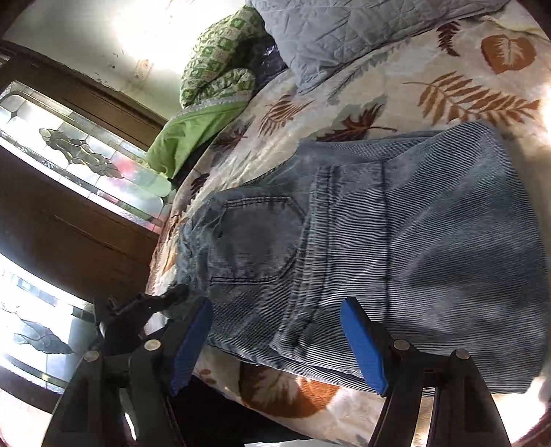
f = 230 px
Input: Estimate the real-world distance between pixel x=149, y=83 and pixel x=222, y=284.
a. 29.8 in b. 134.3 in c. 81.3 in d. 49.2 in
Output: d
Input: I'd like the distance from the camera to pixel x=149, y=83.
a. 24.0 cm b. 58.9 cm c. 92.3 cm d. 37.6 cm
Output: c
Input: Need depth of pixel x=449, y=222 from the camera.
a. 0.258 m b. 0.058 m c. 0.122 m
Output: c
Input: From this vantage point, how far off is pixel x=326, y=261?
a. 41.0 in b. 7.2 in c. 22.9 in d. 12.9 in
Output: b
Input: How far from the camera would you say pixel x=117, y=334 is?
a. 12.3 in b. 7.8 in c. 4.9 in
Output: b
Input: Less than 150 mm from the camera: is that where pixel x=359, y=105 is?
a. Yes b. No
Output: b
